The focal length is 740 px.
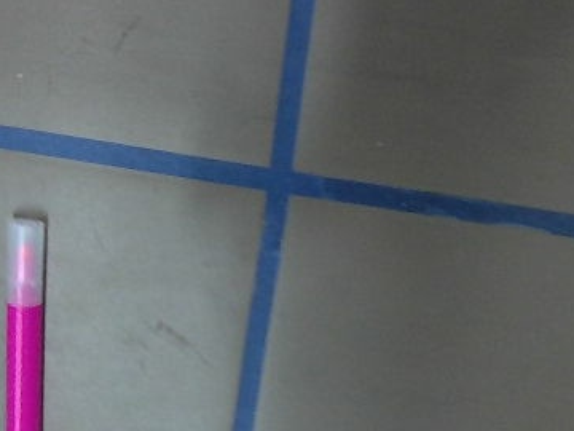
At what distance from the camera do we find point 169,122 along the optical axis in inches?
11.84

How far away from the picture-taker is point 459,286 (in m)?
0.322

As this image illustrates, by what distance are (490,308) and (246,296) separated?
10.6 cm

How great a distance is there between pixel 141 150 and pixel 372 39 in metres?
0.102

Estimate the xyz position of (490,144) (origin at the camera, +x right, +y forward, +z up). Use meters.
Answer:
(0.082, 0.310, 0.028)

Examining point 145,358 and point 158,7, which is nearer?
point 158,7

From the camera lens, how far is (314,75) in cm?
30.0

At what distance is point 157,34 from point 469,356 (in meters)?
0.191

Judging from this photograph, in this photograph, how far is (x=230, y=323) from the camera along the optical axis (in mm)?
320

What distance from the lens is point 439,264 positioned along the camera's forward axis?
12.57 inches

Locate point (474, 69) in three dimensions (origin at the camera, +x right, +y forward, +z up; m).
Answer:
(0.074, 0.304, 0.057)

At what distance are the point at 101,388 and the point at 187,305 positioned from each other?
0.056m

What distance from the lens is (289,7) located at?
0.968ft

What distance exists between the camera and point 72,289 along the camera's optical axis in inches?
12.36

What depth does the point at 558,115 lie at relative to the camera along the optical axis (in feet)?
1.013

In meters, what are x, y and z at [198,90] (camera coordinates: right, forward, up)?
(-0.036, 0.299, 0.050)

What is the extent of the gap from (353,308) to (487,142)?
8.8 cm

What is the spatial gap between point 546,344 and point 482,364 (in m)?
0.029

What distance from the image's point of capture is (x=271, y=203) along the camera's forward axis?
310 mm
